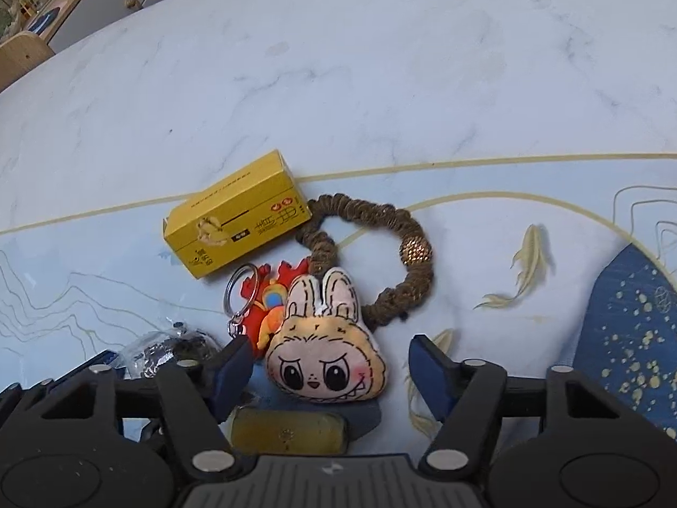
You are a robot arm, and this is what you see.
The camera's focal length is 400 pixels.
If the red keychain tows the scrunchie behind it, which way is the pair heading in the image, right or left?
left
For a person facing the camera, which one is on their left, the red keychain or the scrunchie?
the scrunchie
